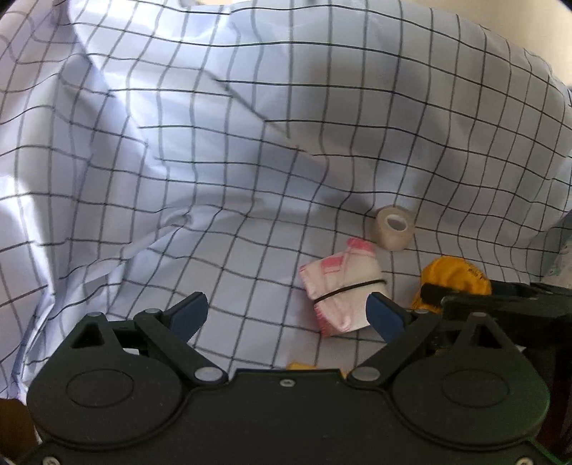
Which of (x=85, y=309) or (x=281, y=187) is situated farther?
(x=281, y=187)

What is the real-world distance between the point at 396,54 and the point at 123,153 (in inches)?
11.82

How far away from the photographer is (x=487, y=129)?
222 millimetres

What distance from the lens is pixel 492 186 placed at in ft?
0.857

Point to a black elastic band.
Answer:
(349, 288)

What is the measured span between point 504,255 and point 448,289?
21.5 centimetres

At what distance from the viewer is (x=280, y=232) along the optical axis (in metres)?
0.292

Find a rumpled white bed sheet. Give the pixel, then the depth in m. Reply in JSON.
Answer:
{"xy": [250, 143], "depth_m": 0.247}

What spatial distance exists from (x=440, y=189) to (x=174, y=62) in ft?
1.086

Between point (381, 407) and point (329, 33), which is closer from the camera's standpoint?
point (381, 407)

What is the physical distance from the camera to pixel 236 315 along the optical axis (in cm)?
22.8

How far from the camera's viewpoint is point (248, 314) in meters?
0.230

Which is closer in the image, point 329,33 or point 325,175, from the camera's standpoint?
point 329,33

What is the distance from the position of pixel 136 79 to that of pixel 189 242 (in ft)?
0.580

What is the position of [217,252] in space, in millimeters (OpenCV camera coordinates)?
(-72, 19, 263)

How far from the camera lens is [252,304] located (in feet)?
0.776

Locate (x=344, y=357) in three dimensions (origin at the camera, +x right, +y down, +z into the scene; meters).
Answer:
(0.048, 0.107, 0.210)

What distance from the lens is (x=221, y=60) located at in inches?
8.67

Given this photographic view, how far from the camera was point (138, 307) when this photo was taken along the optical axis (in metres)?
0.207

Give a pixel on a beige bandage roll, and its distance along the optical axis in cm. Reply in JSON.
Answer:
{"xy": [395, 227], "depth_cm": 29.8}
